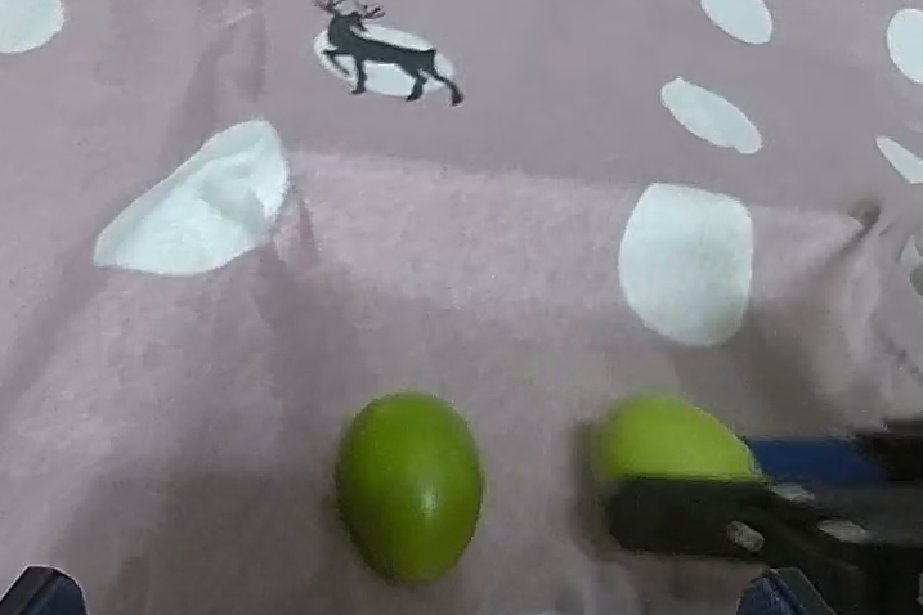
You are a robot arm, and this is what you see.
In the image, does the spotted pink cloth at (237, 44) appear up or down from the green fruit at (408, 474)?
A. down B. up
B
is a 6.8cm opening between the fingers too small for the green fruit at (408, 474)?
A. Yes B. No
B
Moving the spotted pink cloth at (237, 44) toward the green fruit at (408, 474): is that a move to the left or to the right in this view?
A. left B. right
B
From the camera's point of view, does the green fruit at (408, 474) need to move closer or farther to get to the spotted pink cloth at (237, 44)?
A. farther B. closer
A
